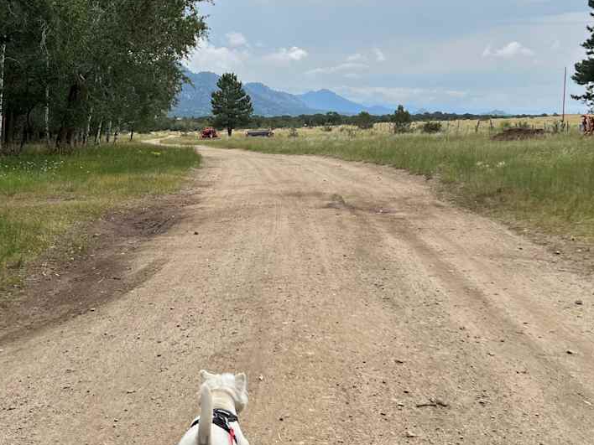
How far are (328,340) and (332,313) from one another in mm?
729

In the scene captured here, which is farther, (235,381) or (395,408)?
(395,408)

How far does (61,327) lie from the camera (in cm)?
601

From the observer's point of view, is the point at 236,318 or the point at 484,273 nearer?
the point at 236,318

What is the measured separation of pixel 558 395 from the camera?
4706mm

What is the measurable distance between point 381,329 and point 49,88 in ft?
73.9

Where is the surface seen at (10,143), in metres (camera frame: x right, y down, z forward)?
(-14.35, -3.94, 29.50)

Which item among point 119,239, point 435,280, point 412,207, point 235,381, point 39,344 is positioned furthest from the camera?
point 412,207

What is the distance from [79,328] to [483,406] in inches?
146

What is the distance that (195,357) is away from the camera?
5.16m

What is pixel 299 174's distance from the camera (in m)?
19.5

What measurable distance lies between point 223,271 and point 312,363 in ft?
9.89

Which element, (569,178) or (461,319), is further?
(569,178)

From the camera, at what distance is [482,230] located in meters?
10.7

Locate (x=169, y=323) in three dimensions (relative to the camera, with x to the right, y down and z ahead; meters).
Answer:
(-1.25, 0.99, 6.00)

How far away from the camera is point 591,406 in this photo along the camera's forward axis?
4.55 m

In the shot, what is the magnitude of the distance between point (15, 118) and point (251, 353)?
35429mm

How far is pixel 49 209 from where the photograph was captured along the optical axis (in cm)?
1164

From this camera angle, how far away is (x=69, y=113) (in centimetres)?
2600

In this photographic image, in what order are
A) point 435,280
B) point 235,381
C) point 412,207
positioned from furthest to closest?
1. point 412,207
2. point 435,280
3. point 235,381

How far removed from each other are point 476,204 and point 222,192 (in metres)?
6.11

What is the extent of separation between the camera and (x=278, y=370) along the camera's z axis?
16.0ft

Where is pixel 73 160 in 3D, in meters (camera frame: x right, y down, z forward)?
(-8.36, -2.31, 22.31)
